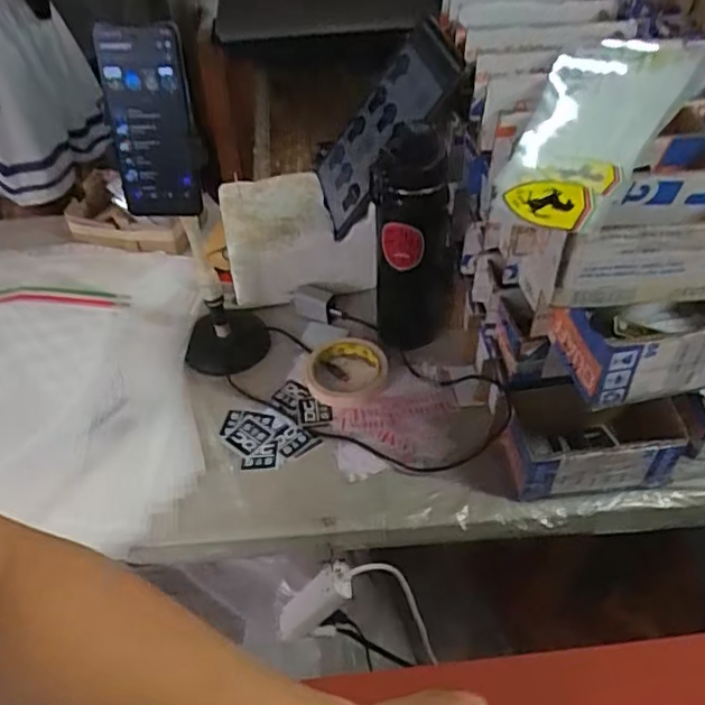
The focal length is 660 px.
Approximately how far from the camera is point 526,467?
63.5 centimetres

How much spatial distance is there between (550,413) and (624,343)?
0.213 m

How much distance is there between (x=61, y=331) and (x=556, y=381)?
2.053 feet

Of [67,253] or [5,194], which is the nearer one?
[67,253]

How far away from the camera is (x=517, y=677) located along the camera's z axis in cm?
42.5

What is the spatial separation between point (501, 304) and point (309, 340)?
1.006 ft

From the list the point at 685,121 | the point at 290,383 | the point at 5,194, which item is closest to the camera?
the point at 685,121

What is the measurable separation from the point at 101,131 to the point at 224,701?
1796 mm

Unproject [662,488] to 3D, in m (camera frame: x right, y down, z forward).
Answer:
(0.322, 0.141, 0.685)

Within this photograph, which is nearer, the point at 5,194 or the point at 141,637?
the point at 141,637

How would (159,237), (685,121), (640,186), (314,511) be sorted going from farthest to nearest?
(159,237)
(314,511)
(685,121)
(640,186)

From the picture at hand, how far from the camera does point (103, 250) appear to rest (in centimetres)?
102.0

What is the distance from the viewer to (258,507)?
68.9 cm

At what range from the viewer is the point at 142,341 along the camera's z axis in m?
0.874

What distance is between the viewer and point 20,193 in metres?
1.689

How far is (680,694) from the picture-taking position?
0.409m

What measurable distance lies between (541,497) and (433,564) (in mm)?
648

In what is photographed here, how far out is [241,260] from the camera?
0.868 metres

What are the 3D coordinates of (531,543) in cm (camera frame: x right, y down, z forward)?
(34.0, 36.3, 125.1)

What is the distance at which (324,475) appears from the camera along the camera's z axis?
0.719 meters

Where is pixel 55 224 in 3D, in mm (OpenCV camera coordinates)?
(-472, -202, 1055)

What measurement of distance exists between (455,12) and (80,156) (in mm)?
1397

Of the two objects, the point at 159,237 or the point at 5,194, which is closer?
the point at 159,237
